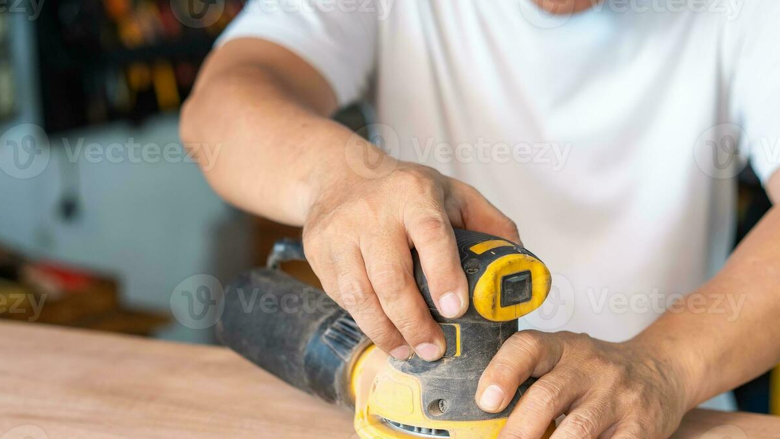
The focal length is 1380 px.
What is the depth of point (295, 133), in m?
1.102
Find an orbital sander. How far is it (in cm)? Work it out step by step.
Location: (393, 391)
Endpoints: (222, 313), (550, 426)
Apparent size = √((550 - 222)² + (426 - 313)²) = 347 px
Actual size ≈ 24.0 cm
Distance = focal length · actual size / apparent size = 1380 · 24.0 / 347 = 95.4 cm
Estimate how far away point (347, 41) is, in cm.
133.9
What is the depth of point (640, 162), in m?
1.356
